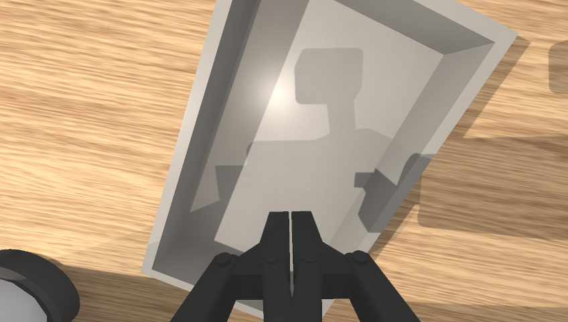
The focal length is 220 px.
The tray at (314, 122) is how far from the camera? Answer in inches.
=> 5in.
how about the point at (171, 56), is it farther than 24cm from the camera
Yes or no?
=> No.
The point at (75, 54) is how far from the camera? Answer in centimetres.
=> 13cm.
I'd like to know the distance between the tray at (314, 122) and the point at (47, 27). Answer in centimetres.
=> 17cm.
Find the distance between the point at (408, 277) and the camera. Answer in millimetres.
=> 169mm.
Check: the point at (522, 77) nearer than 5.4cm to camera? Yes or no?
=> No.
